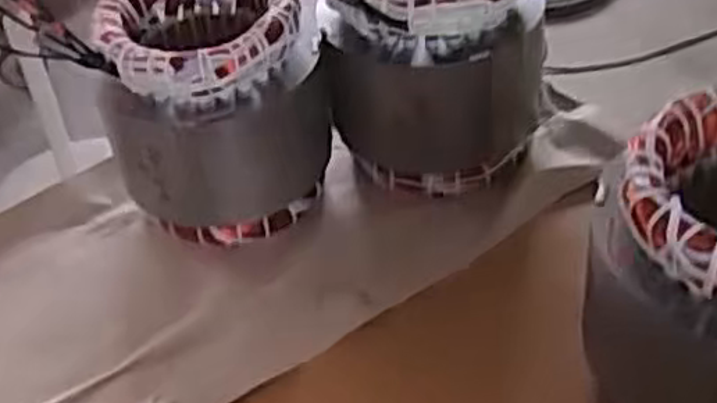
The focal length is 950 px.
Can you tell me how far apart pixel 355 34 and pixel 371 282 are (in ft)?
0.543

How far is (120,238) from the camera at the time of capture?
68.6 centimetres

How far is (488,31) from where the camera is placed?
606 millimetres

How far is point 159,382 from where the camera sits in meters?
0.574

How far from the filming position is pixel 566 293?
62.4 centimetres

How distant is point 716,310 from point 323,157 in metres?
0.305

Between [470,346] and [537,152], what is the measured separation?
0.554 ft

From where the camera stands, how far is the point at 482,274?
635 mm

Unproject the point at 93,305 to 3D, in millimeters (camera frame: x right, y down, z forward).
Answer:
(-178, 70, 643)

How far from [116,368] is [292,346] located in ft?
0.362

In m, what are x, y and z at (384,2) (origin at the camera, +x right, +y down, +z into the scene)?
(0.016, -0.125, 0.592)

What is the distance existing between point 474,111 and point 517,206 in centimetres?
8.8

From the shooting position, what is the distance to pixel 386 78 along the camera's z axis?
2.002 ft

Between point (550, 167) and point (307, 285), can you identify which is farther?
point (550, 167)

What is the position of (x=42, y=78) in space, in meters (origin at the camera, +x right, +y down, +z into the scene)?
(-0.590, -0.229, 1.758)

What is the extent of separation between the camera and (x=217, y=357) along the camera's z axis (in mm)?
584

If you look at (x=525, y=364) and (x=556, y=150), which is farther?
(x=556, y=150)

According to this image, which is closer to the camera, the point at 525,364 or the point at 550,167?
the point at 525,364

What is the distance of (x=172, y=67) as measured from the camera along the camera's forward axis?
565mm

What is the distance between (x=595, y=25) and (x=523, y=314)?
1981 mm

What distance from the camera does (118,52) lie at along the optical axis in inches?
22.37
